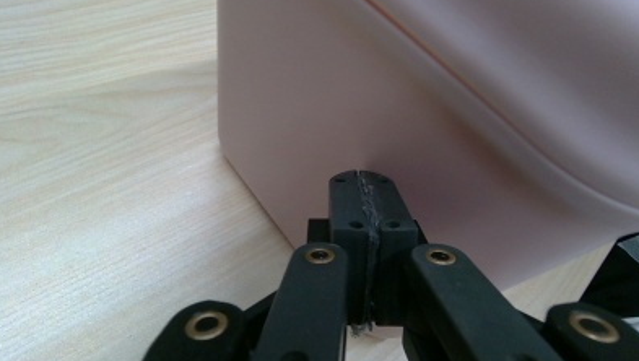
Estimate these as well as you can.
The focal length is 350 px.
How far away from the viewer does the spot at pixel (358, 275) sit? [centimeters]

8.1 cm

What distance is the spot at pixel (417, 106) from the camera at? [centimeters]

7.9 cm

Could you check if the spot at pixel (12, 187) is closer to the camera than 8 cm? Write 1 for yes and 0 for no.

0

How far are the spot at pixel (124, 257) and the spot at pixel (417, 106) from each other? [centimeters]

14.4 cm

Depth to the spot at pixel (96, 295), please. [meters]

0.147 m

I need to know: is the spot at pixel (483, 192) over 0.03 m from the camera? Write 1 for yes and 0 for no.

1

